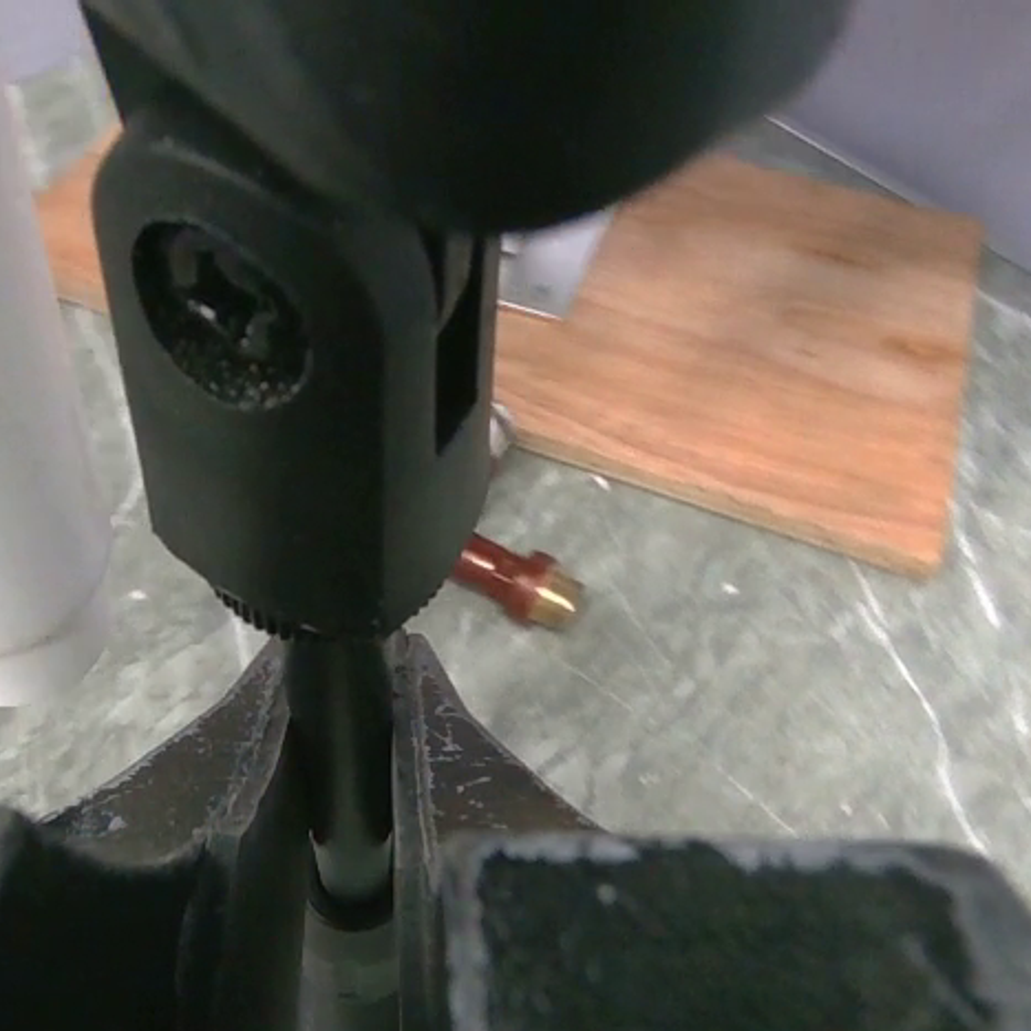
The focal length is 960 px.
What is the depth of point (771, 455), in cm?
38.2
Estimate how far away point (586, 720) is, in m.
0.331
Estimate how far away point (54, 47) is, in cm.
56.3
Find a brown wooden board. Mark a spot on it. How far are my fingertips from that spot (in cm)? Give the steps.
Where the fingertips would meet: at (360, 648), depth ~ 14.9 cm
Brown wooden board: at (742, 380), depth ~ 40.5 cm
Ahead = object depth - fingertip depth = 40.5 - 14.9 = 25.6 cm
Right of the fingertips ~ 15.2 cm
Down from the fingertips ~ -8.3 cm
Total distance = sqrt(ahead**2 + right**2 + down**2) = sqrt(25.6**2 + 15.2**2 + (-8.3)**2) = 30.9 cm
